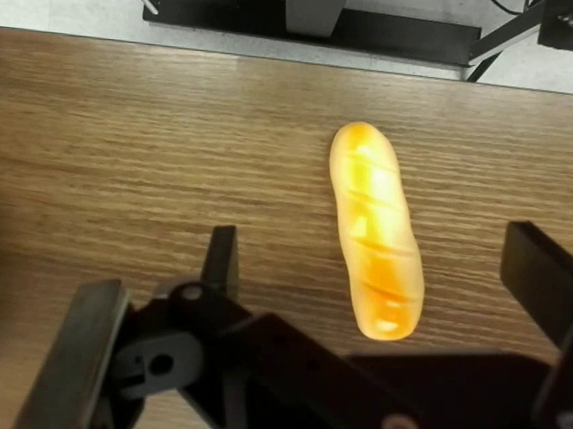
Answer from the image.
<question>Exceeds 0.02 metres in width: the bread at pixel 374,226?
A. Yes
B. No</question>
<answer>A.</answer>
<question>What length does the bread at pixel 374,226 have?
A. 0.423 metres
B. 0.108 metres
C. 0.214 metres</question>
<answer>B.</answer>
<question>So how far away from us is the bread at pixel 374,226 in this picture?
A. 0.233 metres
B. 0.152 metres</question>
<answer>A.</answer>
